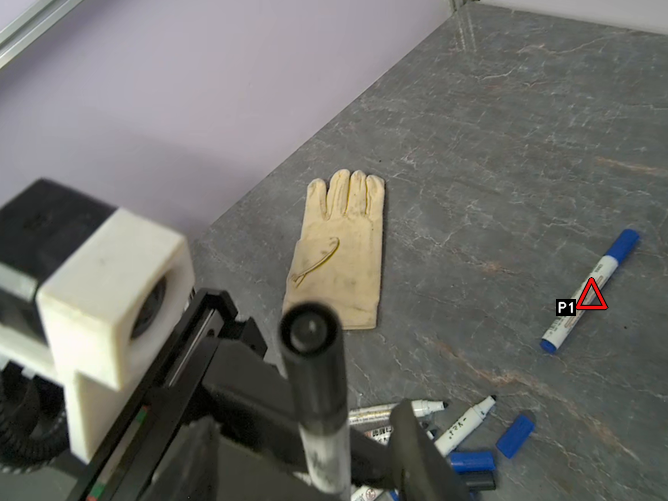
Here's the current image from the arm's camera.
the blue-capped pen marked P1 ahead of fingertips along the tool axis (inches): 8.7
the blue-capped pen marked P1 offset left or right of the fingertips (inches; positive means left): -10.3
